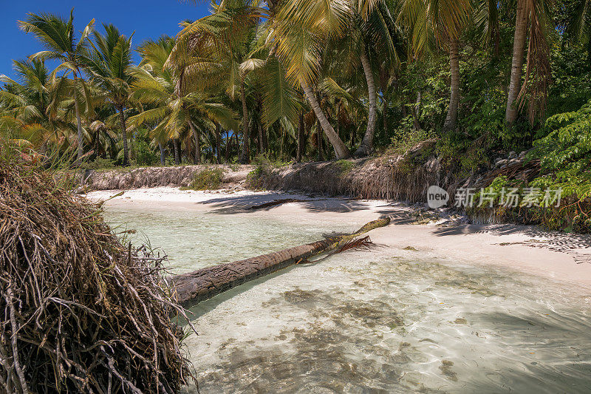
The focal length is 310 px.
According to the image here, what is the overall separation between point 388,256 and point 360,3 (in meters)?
8.42

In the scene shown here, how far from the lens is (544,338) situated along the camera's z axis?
2.42 meters

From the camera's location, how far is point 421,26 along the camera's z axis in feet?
23.3

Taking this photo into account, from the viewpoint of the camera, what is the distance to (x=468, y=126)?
8398mm

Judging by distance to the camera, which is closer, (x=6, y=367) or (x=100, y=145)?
(x=6, y=367)

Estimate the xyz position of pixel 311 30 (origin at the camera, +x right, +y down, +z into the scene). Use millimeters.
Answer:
(470, -4918, 9320)

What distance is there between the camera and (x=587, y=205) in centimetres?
490

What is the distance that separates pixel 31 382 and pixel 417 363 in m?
2.15

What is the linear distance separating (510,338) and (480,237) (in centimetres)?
356

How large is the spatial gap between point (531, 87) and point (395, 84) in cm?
906

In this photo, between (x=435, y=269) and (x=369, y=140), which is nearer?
(x=435, y=269)

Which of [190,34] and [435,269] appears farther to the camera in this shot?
[190,34]

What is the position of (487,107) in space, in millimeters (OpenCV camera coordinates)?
(4638, -2163, 7621)

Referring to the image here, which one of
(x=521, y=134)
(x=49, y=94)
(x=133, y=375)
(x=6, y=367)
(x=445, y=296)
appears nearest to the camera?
(x=6, y=367)

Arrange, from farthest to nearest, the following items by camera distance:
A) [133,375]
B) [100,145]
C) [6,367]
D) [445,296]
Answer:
1. [100,145]
2. [445,296]
3. [133,375]
4. [6,367]

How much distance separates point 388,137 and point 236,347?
49.2 ft

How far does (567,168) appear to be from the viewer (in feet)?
17.2

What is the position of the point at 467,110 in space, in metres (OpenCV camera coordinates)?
(5.79, -2.92, 10.62)

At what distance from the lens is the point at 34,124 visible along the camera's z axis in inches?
856

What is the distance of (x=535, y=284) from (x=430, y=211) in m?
4.67

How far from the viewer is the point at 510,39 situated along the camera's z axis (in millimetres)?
9383

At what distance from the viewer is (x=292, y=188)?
42.1 ft

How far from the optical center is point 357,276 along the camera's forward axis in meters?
3.91
